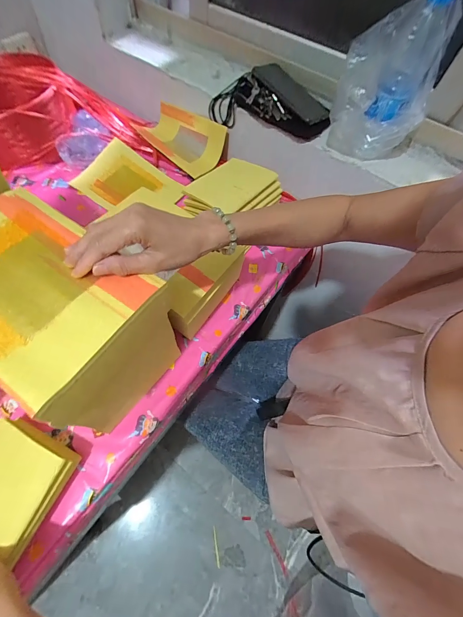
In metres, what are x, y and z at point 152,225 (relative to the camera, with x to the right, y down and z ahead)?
(-0.078, -0.081, 0.264)

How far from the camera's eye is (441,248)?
0.837ft

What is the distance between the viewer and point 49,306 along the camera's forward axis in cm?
26.2

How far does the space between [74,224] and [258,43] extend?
23.82 inches

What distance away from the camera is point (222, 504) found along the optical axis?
1.022 metres

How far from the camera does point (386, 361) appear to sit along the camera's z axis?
0.233 m

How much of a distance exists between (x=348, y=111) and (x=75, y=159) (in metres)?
0.608

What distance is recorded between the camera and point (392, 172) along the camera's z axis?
53.3cm

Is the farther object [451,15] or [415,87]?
[415,87]

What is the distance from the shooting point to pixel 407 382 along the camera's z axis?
212 mm

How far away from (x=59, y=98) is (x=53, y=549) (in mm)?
838

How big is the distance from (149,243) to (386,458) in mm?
261

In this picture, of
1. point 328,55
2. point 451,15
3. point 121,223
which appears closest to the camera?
point 121,223

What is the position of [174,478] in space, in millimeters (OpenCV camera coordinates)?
(-214, 620, 1028)

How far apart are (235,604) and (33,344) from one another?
1136mm

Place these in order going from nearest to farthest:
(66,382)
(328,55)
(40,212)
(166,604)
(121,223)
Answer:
1. (66,382)
2. (121,223)
3. (40,212)
4. (328,55)
5. (166,604)

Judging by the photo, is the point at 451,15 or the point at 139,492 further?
the point at 139,492

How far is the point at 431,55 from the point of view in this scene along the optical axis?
0.406m

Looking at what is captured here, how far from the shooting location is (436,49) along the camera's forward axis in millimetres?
400

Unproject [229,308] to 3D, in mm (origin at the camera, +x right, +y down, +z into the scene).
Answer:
(-6, 0, 529)

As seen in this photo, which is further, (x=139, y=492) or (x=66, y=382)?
(x=139, y=492)

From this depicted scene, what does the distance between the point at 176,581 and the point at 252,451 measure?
2.394 ft

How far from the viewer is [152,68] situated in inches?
26.34
